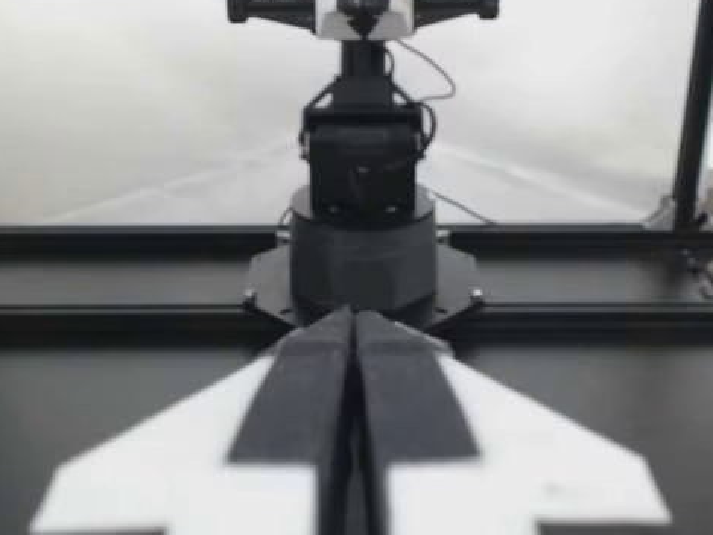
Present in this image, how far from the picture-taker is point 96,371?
728mm

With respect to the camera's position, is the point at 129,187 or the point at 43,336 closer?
the point at 43,336

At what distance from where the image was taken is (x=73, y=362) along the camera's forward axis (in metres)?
0.741

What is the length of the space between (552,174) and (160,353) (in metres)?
0.442

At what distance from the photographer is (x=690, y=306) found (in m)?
0.782

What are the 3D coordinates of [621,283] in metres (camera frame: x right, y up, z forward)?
(0.232, -0.014, 0.849)

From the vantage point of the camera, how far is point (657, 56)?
90.2 centimetres

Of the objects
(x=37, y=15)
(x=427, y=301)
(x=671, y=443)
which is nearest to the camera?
(x=671, y=443)

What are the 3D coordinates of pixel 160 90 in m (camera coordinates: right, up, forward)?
(-0.190, 0.172, 0.947)

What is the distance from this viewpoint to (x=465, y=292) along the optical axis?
2.594ft

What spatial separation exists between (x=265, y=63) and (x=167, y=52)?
93mm

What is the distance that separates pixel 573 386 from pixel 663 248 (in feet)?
0.880

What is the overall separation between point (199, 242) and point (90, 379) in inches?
9.25

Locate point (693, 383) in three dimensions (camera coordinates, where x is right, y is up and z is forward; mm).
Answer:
(246, -85, 702)

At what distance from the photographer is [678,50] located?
2.937 ft

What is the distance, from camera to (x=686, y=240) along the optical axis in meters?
0.911

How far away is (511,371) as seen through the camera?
72.1 cm

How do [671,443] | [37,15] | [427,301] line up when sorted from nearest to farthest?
[671,443]
[427,301]
[37,15]

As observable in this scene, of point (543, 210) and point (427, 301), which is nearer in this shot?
point (427, 301)

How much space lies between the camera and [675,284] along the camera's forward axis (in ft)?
2.772

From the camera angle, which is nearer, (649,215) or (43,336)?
(43,336)

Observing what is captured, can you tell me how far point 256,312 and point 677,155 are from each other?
1.405 ft

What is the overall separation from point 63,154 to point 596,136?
0.522m
